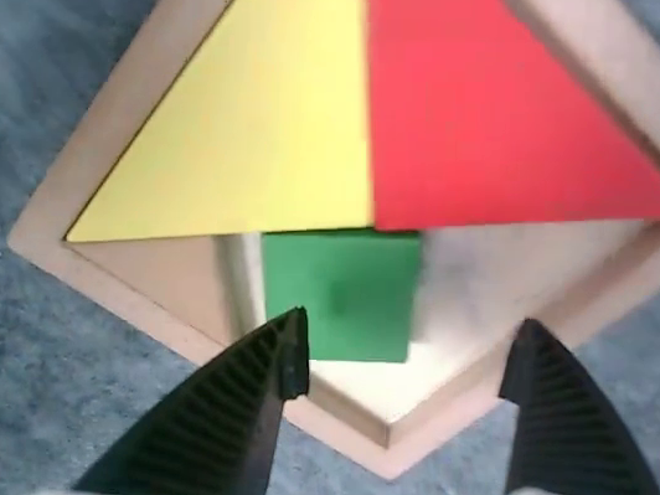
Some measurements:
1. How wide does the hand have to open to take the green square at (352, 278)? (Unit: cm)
3.5 centimetres
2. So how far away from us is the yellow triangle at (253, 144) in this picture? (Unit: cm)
11.5 centimetres
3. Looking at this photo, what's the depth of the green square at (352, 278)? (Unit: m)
0.129 metres
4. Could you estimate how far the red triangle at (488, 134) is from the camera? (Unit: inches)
4.5 inches
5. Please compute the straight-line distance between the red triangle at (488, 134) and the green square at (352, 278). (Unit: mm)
44 millimetres
